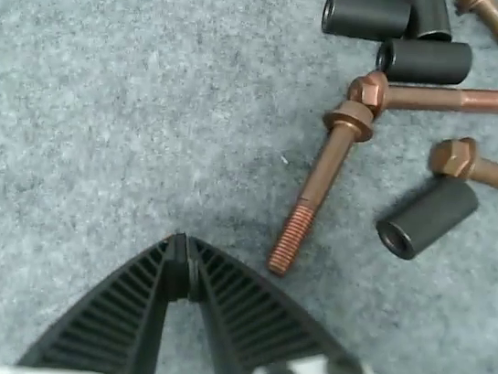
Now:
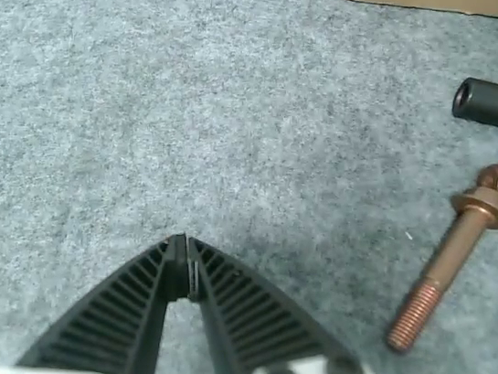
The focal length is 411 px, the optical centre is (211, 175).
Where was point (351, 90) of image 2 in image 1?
[220, 16]
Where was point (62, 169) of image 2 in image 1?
out of view
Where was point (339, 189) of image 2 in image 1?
[214, 122]
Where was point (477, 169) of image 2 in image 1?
[346, 84]
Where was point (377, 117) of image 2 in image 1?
[248, 41]
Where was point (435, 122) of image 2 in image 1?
[305, 41]
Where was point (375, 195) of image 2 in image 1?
[250, 123]
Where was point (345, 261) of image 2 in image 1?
[224, 194]
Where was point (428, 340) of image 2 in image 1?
[307, 258]
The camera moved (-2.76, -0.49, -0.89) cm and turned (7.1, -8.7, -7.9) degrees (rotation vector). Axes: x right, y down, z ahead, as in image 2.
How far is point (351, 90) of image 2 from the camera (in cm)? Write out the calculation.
Match in image 1: (220, 16)
Lens distortion: small
Without the rotation = (220, 16) rotated by (-7.1, 8.7, 7.9) degrees = (299, 77)
Disparity in x = 299 - 351 = -52 px
Pixels from centre = 299 - 211 = 88 px
Depth = (focal length · move right - pixels from centre · move ahead) / disparity = (411 · (-2.76) - 88 · (-0.89)) / (-52) = (-1134.36 - (-78.32)) / (-52) = -1056.04 / (-52) = 20.3 cm
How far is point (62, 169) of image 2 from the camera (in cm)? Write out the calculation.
Match in image 1: out of view, so can't triangulate
Depth ≈ 19.5 cm
